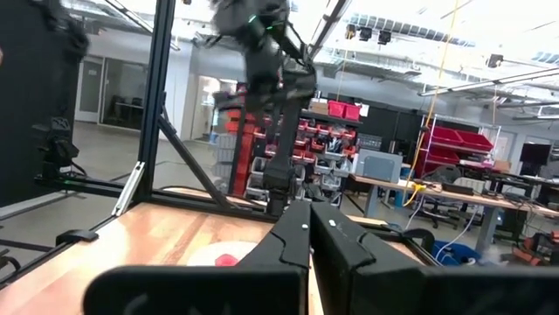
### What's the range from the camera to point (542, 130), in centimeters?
467.4 cm

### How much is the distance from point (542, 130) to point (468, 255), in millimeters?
3613 mm

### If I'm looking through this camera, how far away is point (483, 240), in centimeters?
275.8 cm

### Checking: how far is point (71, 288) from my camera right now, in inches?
15.2 in

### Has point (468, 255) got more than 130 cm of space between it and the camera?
yes

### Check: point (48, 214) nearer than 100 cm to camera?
no

